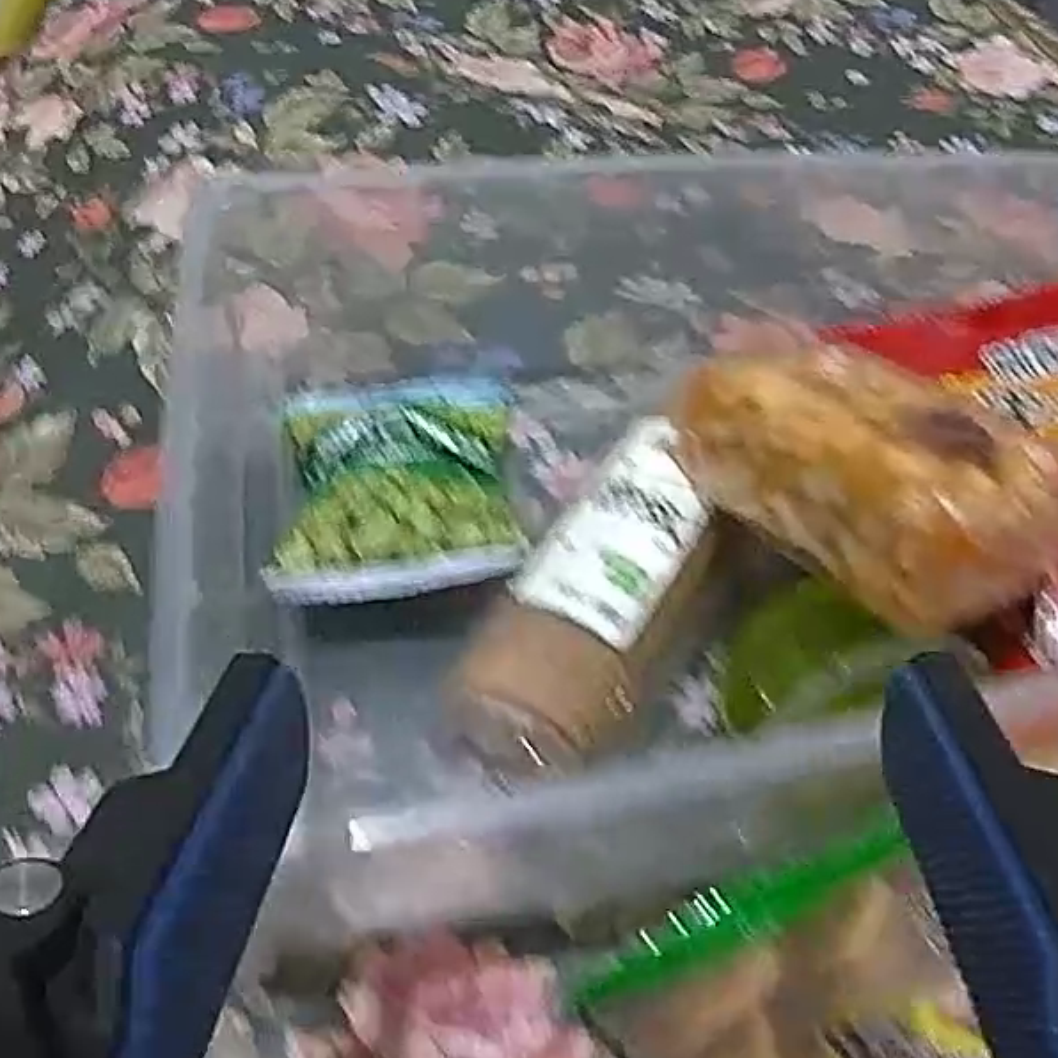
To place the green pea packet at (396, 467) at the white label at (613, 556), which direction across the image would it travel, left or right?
right

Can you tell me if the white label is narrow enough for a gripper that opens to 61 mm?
Yes.

